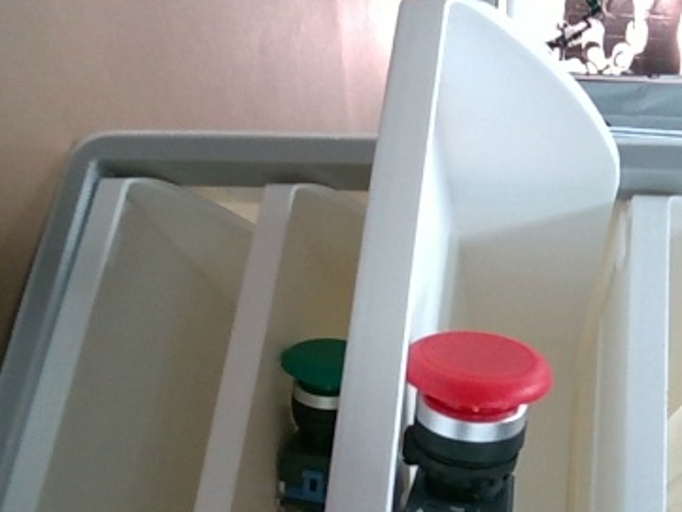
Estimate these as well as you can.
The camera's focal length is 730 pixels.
1. Depth-wise, how much farther is the point at [157, 257] than the point at [675, 169]?
Depth difference is 7.8 cm.
2. I need to know if the red button is closer than 9.4 cm to the camera. Return a boolean. It may not be in the frame, in which case answer "none".
False
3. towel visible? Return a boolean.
False
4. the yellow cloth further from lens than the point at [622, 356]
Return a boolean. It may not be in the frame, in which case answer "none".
none
5. Give a pixel on a green button, and its distance along the optical axis in centimetres. It may not be in the frame, in which case answer "none".
[314, 365], 28.3 cm
